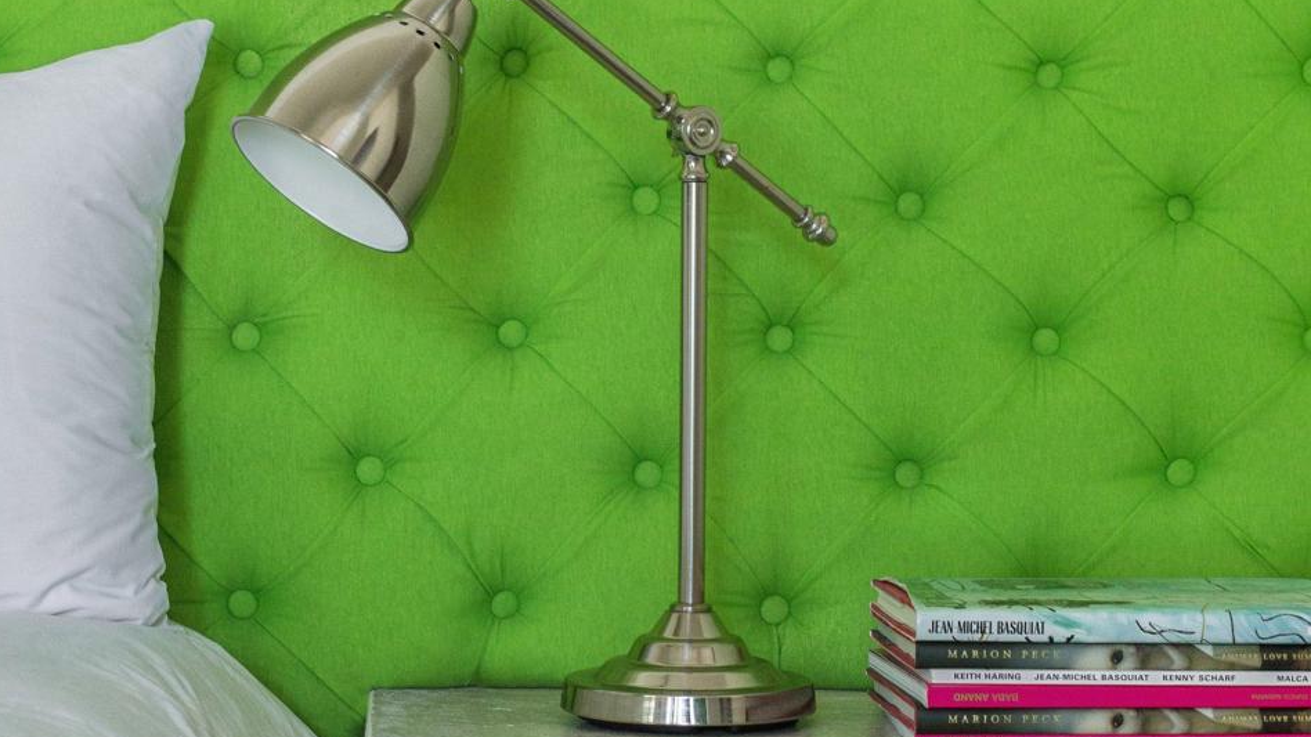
Operator: Kindly provide the distance between the stack of books near 1124,667 and the brushed nickel lamp near 372,197. [metres]
Robot: around 0.53 m
Operator: Q: distance between pixel 1102,367 and pixel 1299,427 in metres?
Robot: around 0.13 m
Operator: How far off is the stack of books near 1124,667 from whoever took this picture in metres?
Robot: around 2.03 m
Operator: Pixel 914,291 from pixel 584,208, distance in metres?
Robot: around 0.22 m
Operator: Camera distance of pixel 584,208 in metres?
Robot: around 2.26 m
